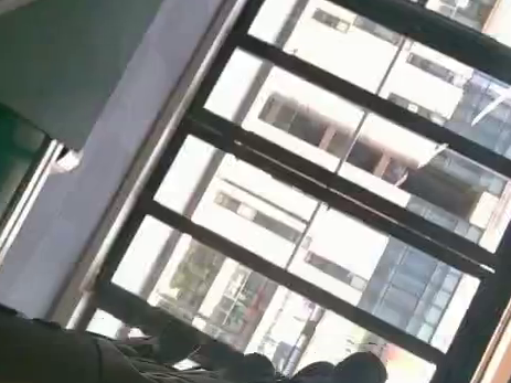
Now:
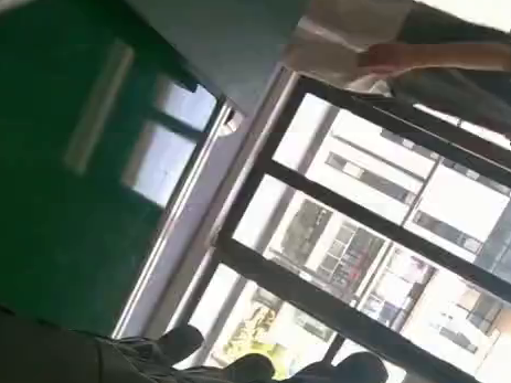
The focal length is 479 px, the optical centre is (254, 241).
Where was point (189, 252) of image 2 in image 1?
[62, 297]
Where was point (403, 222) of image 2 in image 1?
[288, 264]
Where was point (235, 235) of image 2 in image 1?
[114, 279]
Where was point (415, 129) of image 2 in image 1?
[293, 173]
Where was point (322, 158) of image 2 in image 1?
[211, 200]
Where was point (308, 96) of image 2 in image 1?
[190, 138]
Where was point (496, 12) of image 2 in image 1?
[364, 70]
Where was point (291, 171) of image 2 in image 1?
[175, 213]
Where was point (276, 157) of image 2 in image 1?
[157, 198]
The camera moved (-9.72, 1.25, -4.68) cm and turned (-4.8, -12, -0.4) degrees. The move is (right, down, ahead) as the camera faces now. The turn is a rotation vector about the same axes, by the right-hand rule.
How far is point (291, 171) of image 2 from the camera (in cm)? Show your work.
Match in image 1: (175, 213)
Lens distortion: small
Without the rotation = (175, 213) rotated by (4.8, 12, 0.4) degrees = (276, 173)
Disparity in x = 276 - 291 = -15 px
Pixels from centre = 276 - 254 = 22 px
Depth = (focal length * move right - pixels from centre * move ahead) / disparity = (479 * (-9.72) - 22 * (-4.68)) / (-15) = (-4655.88 - (-102.96)) / (-15) = -4552.92 / (-15) = 303.5 cm
